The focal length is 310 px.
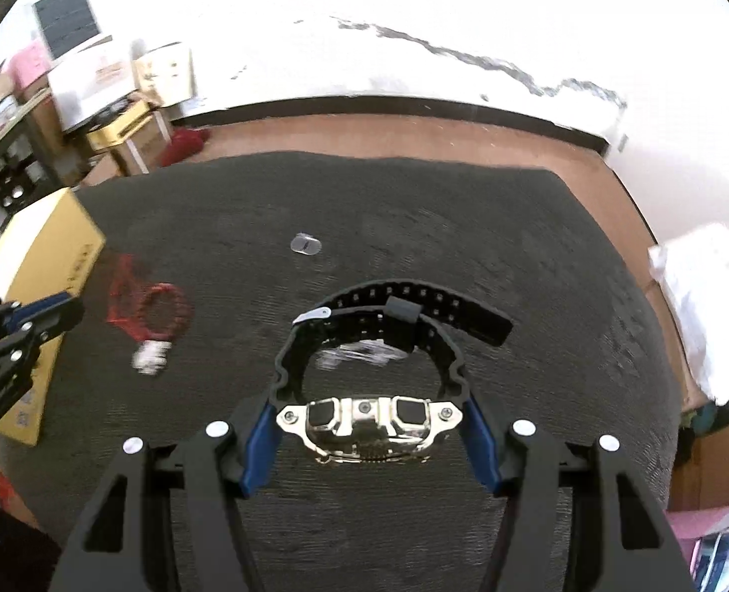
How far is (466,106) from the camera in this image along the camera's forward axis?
1.198m

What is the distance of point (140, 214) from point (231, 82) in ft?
4.413

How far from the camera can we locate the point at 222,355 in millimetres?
225

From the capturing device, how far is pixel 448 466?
0.580 feet

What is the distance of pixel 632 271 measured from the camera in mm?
789

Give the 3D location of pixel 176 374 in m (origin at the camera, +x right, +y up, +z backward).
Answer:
(-0.159, -0.066, -0.216)

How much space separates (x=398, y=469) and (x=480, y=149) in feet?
4.283

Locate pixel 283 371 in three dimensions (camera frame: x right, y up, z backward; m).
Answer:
(-0.027, -0.026, -0.099)

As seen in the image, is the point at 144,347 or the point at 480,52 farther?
the point at 480,52

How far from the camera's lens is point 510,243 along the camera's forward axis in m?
0.277

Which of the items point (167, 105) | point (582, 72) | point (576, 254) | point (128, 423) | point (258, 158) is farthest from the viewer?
point (167, 105)

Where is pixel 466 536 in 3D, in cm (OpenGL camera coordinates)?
(6.6, -16.0, -14.8)

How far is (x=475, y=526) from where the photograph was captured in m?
0.151

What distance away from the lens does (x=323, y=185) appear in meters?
0.330

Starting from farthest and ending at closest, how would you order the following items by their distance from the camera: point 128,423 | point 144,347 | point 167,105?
point 167,105, point 144,347, point 128,423

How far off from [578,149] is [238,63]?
180.6cm

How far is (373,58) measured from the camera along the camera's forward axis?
1.068 metres

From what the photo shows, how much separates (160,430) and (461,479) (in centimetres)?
23.1

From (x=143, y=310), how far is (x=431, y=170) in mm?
358

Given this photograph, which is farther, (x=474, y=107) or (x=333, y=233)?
(x=474, y=107)

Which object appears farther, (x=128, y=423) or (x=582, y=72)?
(x=582, y=72)

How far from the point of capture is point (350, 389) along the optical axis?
0.210m
